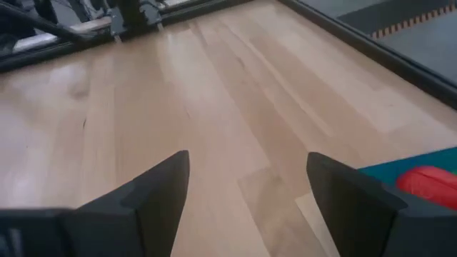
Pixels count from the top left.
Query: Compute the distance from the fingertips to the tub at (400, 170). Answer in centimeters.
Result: 15.5 cm away.
